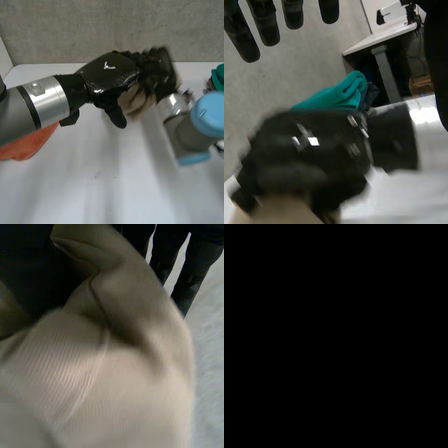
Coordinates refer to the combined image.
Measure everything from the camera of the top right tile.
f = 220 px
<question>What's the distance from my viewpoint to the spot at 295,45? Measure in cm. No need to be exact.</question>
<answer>122 centimeters</answer>
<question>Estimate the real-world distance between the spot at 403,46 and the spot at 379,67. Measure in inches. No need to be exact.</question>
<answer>23 inches</answer>
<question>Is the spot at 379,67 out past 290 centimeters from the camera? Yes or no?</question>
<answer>no</answer>
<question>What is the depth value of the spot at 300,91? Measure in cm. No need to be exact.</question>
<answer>118 centimeters</answer>
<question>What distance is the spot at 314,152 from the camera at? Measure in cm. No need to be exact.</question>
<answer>17 centimeters</answer>
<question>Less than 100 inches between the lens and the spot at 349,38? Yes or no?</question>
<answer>yes</answer>
